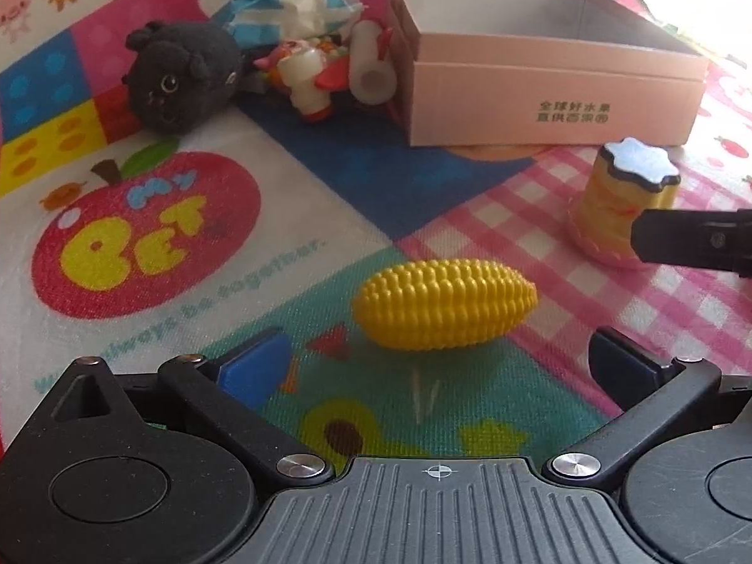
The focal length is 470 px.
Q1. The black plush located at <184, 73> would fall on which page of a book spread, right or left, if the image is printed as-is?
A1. Left

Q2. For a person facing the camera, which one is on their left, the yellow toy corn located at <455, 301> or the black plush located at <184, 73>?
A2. The yellow toy corn

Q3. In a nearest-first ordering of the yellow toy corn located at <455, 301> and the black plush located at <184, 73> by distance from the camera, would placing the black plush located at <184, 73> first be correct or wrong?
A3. Wrong

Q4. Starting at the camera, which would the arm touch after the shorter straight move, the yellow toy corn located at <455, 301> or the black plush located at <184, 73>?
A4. The yellow toy corn

